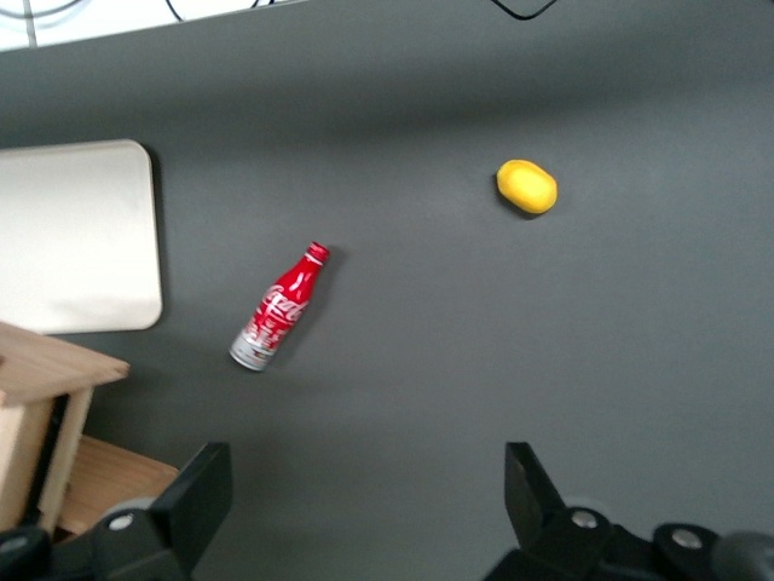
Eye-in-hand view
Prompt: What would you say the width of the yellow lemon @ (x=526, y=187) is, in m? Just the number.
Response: 0.058

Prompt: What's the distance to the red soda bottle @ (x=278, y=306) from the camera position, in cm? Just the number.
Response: 61.2

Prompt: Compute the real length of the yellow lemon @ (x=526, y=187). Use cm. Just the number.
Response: 8.4

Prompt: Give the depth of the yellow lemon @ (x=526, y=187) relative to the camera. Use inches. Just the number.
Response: 23.3

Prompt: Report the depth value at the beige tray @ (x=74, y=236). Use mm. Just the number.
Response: 676

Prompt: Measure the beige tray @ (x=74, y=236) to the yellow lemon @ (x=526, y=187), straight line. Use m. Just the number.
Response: 0.644

